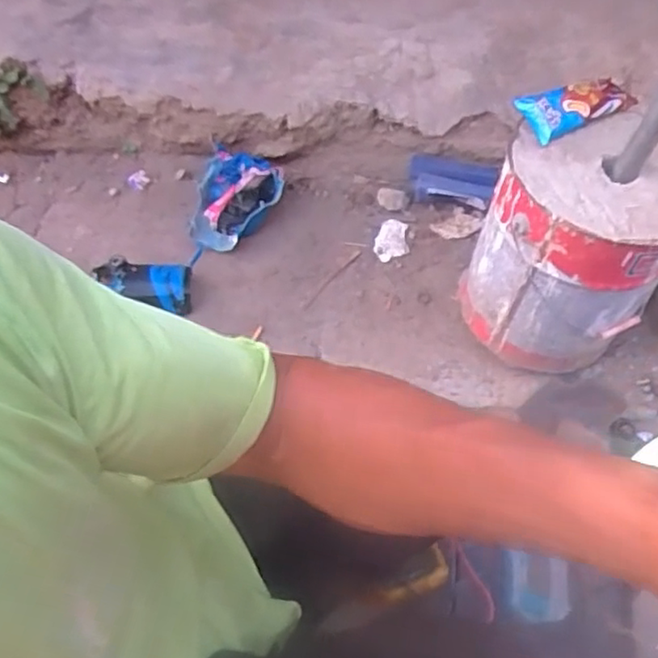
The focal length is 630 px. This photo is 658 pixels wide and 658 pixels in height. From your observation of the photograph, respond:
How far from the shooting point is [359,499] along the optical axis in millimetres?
360

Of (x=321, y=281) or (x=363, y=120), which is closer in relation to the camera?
(x=321, y=281)

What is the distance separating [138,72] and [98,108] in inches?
5.07

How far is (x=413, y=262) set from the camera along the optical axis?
49.68 inches

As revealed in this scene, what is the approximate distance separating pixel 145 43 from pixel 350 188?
56.0 cm

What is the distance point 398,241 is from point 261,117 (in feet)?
1.29

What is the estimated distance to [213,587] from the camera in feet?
1.66

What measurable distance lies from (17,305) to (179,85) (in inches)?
48.50

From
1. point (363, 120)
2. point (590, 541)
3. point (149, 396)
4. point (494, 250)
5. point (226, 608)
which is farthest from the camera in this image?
point (363, 120)

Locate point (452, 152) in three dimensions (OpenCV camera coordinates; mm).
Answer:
(268, -384, 1379)

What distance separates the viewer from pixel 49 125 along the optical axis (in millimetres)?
1416

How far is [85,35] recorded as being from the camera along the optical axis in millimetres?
1426

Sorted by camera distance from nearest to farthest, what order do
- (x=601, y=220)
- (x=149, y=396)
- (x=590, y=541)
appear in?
(x=590, y=541) < (x=149, y=396) < (x=601, y=220)

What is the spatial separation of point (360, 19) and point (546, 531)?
132.1 centimetres

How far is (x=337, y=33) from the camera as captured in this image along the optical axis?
137.4cm

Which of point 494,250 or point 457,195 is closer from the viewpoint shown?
point 494,250

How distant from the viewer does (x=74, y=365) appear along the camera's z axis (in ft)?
0.97

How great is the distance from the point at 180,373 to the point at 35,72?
131.8cm

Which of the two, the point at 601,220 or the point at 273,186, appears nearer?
the point at 601,220

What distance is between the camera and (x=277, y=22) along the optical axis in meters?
1.43

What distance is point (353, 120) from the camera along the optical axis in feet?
4.52

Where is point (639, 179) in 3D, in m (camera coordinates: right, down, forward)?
(0.431, -0.207, 0.881)

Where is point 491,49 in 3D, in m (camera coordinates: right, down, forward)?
(0.352, -0.607, 1.380)
